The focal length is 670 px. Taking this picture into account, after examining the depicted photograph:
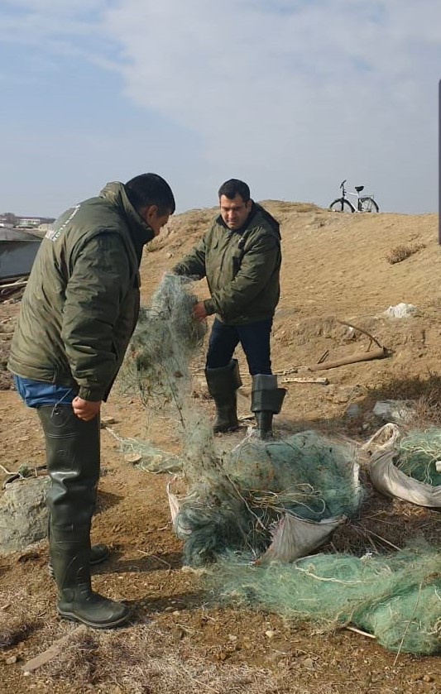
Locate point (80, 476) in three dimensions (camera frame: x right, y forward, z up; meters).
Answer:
(-0.59, 2.82, -0.55)

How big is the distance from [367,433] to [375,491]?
1.34 metres

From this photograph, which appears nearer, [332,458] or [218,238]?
[332,458]

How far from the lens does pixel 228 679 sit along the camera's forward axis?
2520 mm

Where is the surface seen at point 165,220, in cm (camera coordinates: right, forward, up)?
(-25, 298, 56)

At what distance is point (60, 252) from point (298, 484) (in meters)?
1.79

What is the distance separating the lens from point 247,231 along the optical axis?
179 inches

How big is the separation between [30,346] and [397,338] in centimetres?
474

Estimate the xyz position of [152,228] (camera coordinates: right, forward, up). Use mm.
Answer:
(-296, 2930, 517)

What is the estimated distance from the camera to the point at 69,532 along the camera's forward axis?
2857mm

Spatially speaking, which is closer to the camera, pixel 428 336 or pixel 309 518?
pixel 309 518

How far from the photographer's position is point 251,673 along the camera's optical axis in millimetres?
2559

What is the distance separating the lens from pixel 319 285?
34.8 feet

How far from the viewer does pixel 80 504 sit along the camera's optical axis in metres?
2.86

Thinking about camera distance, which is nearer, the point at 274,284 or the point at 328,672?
the point at 328,672

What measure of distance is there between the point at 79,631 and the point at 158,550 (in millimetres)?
813

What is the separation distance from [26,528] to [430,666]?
215cm

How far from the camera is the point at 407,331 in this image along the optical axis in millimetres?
6863

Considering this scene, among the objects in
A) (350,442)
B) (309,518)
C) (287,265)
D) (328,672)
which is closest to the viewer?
(328,672)

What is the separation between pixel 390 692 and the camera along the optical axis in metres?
2.45

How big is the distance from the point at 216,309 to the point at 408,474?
163cm

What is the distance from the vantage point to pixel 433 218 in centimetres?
1273

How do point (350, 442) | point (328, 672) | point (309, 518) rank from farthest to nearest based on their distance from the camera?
point (350, 442)
point (309, 518)
point (328, 672)
